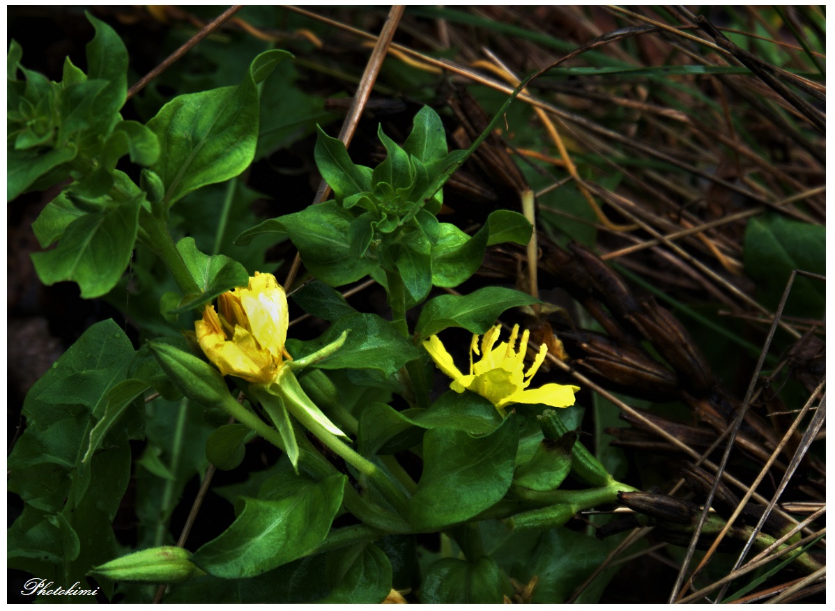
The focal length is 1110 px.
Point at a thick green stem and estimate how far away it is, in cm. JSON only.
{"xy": [318, 469], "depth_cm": 22.0}
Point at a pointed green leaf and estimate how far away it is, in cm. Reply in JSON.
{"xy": [210, 132], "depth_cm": 21.5}
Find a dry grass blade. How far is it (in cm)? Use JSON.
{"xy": [184, 49], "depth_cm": 28.2}
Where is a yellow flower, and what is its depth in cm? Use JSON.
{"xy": [500, 371], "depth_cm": 22.2}
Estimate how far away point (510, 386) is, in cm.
22.4
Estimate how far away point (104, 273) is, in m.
0.196
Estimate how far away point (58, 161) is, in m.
0.190
